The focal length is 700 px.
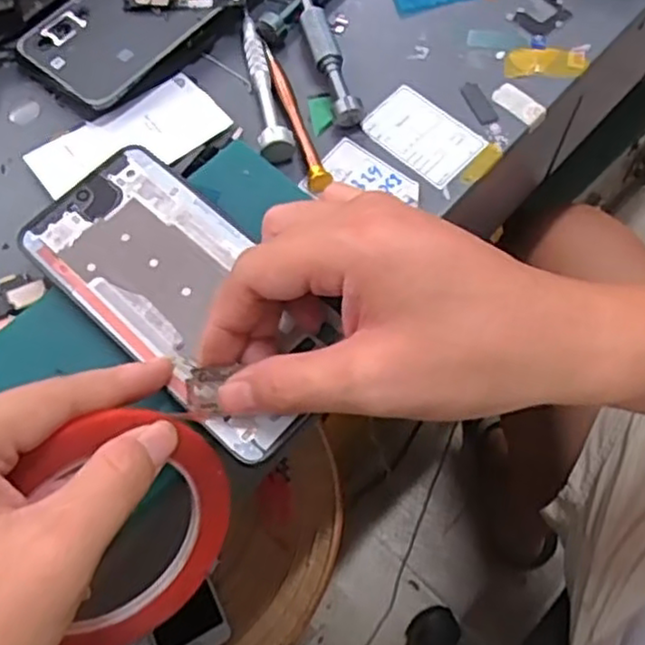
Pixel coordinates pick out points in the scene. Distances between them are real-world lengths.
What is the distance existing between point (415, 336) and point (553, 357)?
0.050 m

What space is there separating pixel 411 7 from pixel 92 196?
0.217 metres

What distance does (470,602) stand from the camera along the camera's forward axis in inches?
38.23

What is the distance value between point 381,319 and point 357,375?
2.1cm

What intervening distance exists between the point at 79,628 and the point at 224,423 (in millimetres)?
99

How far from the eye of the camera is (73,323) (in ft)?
1.038

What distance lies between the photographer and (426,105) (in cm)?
37.9

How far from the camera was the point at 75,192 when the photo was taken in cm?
34.0

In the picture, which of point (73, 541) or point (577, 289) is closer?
point (73, 541)

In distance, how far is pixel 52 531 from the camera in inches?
8.49

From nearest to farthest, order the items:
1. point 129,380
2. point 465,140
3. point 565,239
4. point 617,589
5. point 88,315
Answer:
point 129,380
point 88,315
point 465,140
point 617,589
point 565,239

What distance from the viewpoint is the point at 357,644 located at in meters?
0.951

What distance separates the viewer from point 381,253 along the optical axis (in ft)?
0.780

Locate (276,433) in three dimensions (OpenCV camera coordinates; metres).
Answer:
(-0.019, 0.045, 0.292)

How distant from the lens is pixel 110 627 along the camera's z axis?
294 mm

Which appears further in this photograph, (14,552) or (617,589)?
(617,589)

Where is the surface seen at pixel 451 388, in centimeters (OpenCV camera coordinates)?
(4.3, 2.2, 23.8)

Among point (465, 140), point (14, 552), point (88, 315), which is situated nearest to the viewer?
point (14, 552)

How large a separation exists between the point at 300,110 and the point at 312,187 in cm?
5.7

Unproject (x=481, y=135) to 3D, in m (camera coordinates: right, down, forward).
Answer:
(0.085, -0.101, 0.373)

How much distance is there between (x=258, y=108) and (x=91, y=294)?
138 millimetres

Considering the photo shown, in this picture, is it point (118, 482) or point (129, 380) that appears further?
point (129, 380)

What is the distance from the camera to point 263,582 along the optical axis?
73.1cm
